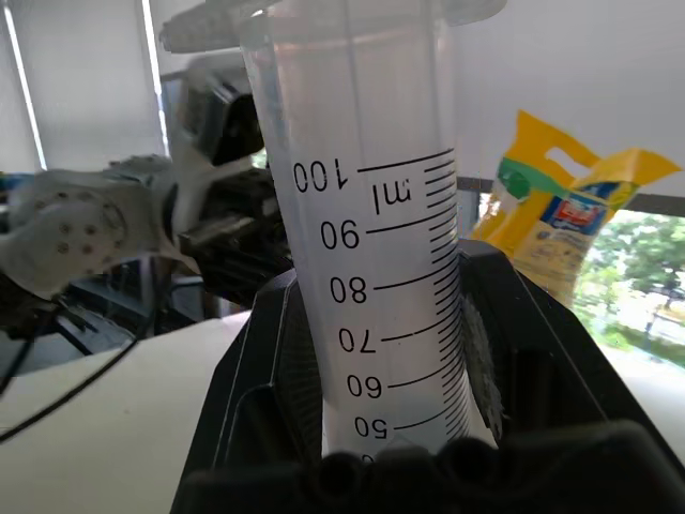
sensor-to-spot at pixel (367, 74) distance:
65 millimetres
the spot at pixel (239, 376) distance from lens:
64 millimetres
the spot at pixel (239, 376)–the spot at pixel (292, 178) distance:
33 millimetres
the spot at pixel (438, 89) distance from viewpoint:
68 millimetres
